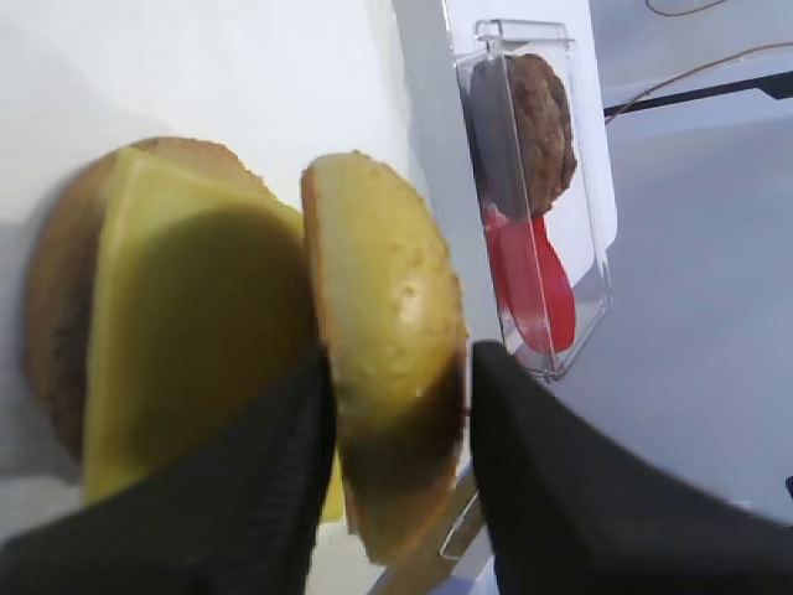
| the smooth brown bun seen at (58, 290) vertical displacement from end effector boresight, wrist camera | 0.5 inches up |
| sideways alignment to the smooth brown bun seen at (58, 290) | 3.2 inches to the left |
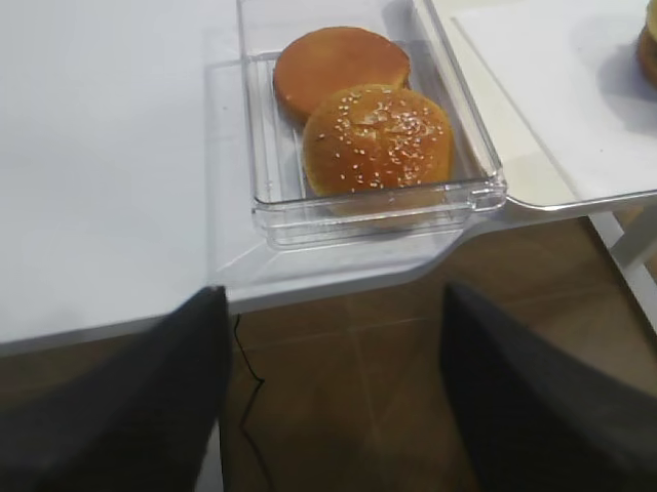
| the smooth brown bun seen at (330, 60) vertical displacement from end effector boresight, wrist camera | 1.8 inches up |
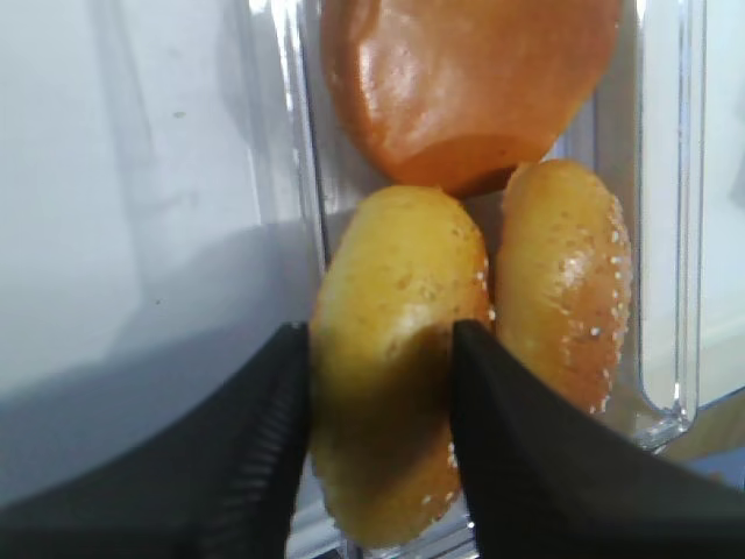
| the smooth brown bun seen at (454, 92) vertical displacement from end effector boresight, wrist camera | 2.1 inches up |
